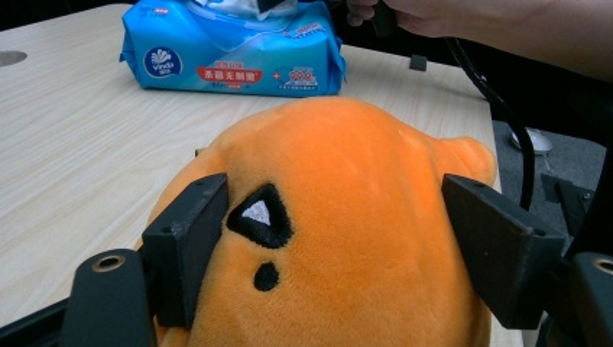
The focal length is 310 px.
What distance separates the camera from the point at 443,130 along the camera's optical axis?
29.0 cm

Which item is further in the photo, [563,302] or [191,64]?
[191,64]

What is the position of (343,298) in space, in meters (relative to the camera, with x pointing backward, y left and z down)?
(-0.070, -0.008, 0.028)

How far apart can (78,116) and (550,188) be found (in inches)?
58.40

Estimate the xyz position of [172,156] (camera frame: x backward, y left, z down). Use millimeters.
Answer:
(-238, 102, -13)

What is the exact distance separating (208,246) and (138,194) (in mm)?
155

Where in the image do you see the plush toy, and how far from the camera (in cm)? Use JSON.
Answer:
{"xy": [347, 188], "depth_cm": 7.8}

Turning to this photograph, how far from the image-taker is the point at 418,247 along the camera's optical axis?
7.7 cm

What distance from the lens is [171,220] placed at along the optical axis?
69 mm

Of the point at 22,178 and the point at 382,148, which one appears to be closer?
the point at 382,148

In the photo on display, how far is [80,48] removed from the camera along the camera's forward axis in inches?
14.80

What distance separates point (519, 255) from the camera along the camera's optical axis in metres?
0.067

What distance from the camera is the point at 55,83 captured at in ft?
1.020

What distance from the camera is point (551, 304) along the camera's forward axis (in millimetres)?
66

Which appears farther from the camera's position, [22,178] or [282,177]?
[22,178]

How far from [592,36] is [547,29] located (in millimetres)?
35

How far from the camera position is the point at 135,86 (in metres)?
0.316

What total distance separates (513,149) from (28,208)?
1641mm
